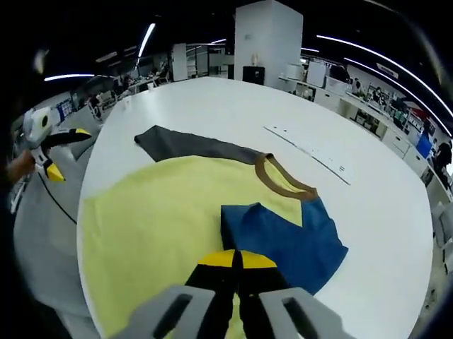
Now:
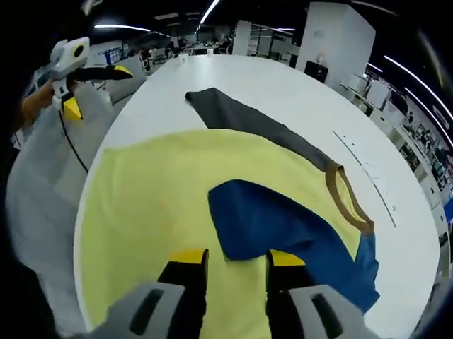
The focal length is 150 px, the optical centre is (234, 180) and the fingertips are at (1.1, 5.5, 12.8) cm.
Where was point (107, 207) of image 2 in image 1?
[98, 242]
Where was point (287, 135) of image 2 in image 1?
[217, 146]
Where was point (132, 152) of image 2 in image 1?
[104, 197]
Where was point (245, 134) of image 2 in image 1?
[181, 158]
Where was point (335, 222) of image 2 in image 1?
[270, 201]
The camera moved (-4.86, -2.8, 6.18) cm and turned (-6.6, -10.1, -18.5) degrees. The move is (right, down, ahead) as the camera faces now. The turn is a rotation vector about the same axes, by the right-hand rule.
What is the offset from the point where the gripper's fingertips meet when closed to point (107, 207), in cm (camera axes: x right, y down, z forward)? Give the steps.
In image 1: (98, 242)
Lens distortion: too large to triangulate
Depth ≈ 14.9 cm
Right of the camera ≈ -17.6 cm
Down from the camera ≈ 3.7 cm
From the fingertips = (right, down, depth) − fingertips = (-17.6, 3.7, 14.9) − (1.1, 5.5, 12.8) = (-18.7, -1.8, 2.1) cm
If I closed now, would that point be between the fingertips? no
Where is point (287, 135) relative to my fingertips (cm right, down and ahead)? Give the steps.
In image 1: (217, 146)
Lens distortion: too large to triangulate
Depth ≈ 25.7 cm
Right of the camera ≈ 10.0 cm
Down from the camera ≈ -8.4 cm
From the fingertips = (right, down, depth) − fingertips = (10.0, -8.4, 25.7) − (1.1, 5.5, 12.8) = (8.9, -13.9, 12.9) cm
If I closed now, would that point be between the fingertips? no
